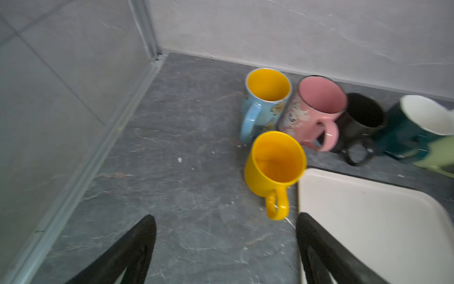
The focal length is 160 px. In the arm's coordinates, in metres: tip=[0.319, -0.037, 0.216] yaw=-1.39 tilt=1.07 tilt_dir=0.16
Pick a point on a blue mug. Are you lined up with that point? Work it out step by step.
Blue mug: pixel (268, 85)
Spot straight below the gripper: (220, 242)
Gap right in the picture ≈ 0.096 m
Gap up in the picture ≈ 0.251 m
Picture right, in the arm's axes = (cos(yaw), sin(yaw)) = (cos(-1.39), sin(-1.39)) = (0.180, -0.984)
Picture up, in the arm's axes = (-sin(yaw), cos(yaw)) = (0.984, 0.180)
Move = gap right × picture right + gap up × picture up = 0.096 × (0.180, -0.984) + 0.251 × (0.984, 0.180) = (0.264, -0.049) m
Target = tip + move = (0.319, -0.037) + (0.264, -0.049) = (0.583, -0.086) m
Distance to move = √(0.264² + (-0.049)²) = 0.269 m
Lined up (within 0.02 m)? 0.269 ≥ 0.02, so no
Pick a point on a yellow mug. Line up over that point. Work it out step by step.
Yellow mug: pixel (276, 164)
Spot straight below the gripper: (220, 242)
Gap right in the picture ≈ 0.108 m
Gap up in the picture ≈ 0.118 m
Picture right, in the arm's axes = (cos(yaw), sin(yaw)) = (cos(-1.39), sin(-1.39)) = (0.180, -0.984)
Picture up, in the arm's axes = (-sin(yaw), cos(yaw)) = (0.984, 0.180)
Move = gap right × picture right + gap up × picture up = 0.108 × (0.180, -0.984) + 0.118 × (0.984, 0.180) = (0.136, -0.085) m
Target = tip + move = (0.319, -0.037) + (0.136, -0.085) = (0.455, -0.122) m
Distance to move = √(0.136² + (-0.085)²) = 0.160 m
Lined up before the move (within 0.02 m)? 0.160 ≥ 0.02, so no
